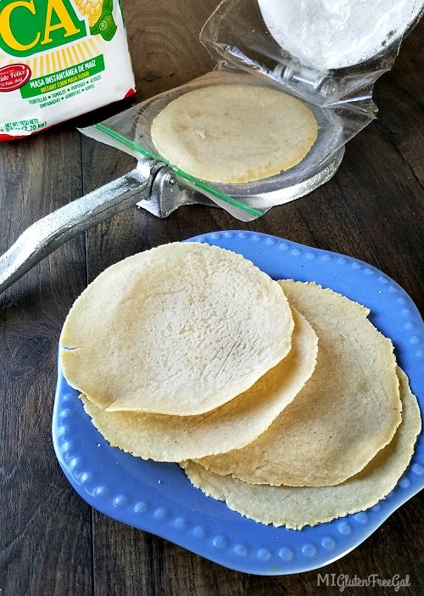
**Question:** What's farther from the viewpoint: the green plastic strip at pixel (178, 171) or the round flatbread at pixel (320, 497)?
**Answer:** The green plastic strip

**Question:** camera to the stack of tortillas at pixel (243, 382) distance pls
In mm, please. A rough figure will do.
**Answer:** Approximately 589 millimetres

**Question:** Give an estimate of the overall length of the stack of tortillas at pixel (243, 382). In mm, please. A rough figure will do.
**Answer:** Approximately 230 millimetres

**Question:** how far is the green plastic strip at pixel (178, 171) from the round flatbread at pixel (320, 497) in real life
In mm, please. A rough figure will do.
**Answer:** Approximately 326 millimetres

